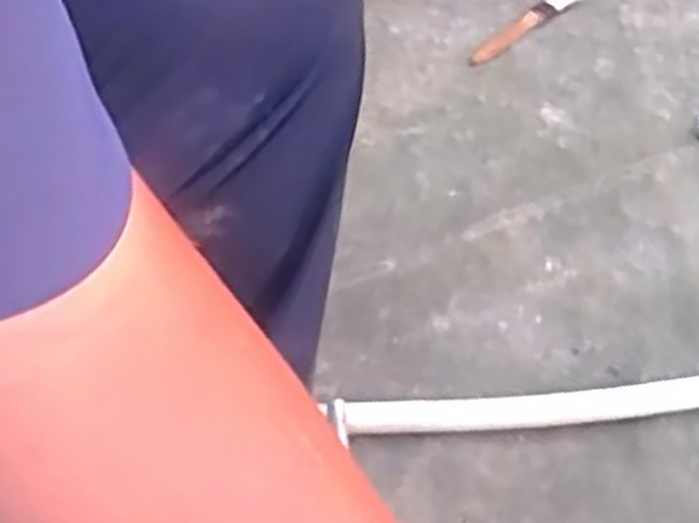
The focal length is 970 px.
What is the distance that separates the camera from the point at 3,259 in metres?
0.261

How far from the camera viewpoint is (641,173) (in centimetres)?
81.0

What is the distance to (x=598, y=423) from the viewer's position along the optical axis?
0.674m

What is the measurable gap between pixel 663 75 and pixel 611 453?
1.283 feet

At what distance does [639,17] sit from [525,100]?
0.163m

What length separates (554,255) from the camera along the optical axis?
77.9 cm

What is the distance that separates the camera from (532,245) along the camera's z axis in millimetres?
787

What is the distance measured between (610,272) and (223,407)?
1.706ft

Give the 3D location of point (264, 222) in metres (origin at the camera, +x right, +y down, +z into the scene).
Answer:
(-0.033, -0.016, 0.396)

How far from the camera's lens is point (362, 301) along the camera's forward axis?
2.550 feet

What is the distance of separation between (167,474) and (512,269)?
529mm

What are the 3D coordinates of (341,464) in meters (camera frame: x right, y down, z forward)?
(-0.001, 0.061, 0.309)

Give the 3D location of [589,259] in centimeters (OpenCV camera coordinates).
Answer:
(19.3, -0.1, 76.7)

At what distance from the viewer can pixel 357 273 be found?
0.790 m

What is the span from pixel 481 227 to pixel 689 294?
0.177 meters

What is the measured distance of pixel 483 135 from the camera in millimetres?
863

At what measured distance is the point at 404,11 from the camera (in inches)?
39.44
